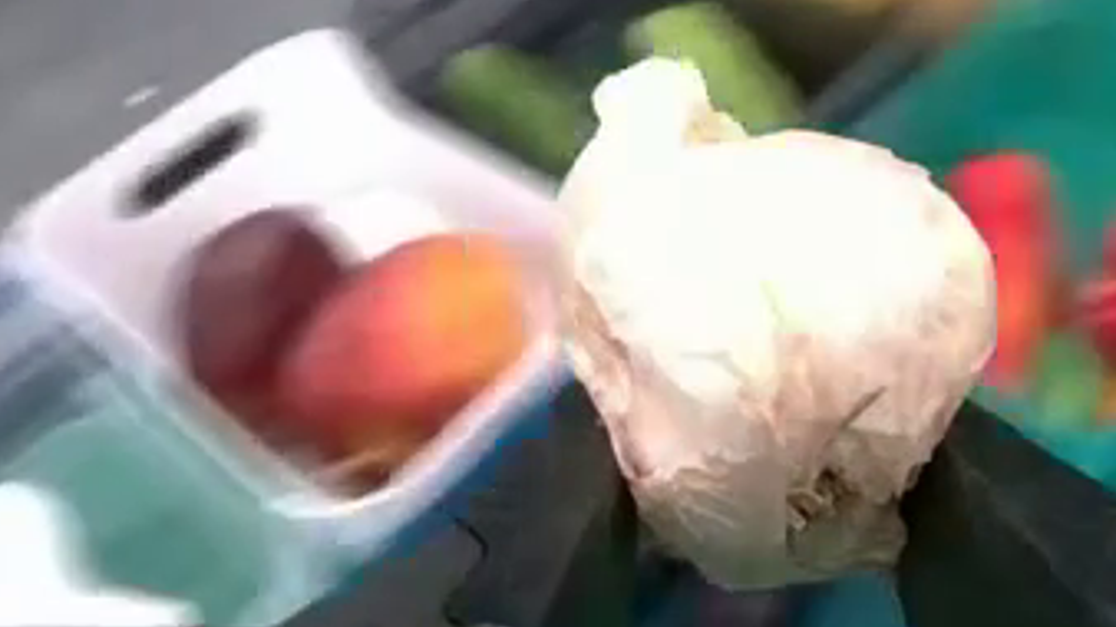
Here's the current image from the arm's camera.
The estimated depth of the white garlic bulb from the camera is 3 inches.
